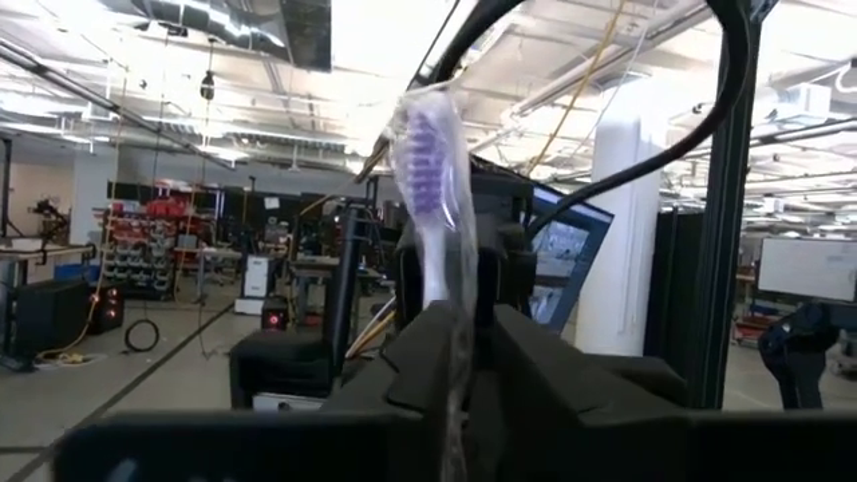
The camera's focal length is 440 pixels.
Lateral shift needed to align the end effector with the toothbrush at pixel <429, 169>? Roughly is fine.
1 cm left, more or less.
